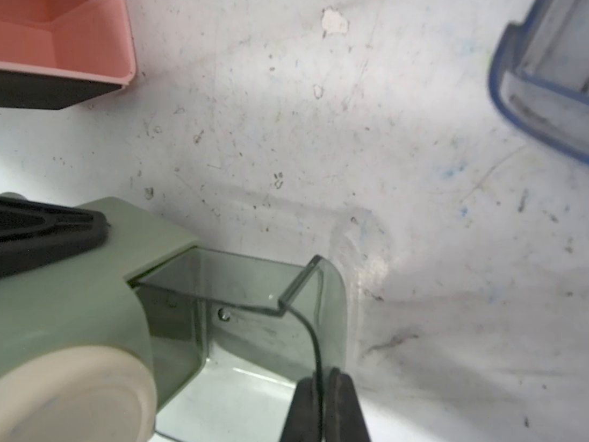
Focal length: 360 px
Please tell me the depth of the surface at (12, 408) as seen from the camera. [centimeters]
7.8 centimeters
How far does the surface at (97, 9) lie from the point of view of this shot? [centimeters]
13.9 centimeters
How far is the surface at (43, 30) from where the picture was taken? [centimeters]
15.6 centimeters
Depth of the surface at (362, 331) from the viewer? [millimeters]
114 millimeters
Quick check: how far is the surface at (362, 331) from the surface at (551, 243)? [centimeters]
5.8 centimeters
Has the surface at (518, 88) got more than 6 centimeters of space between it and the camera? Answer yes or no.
yes
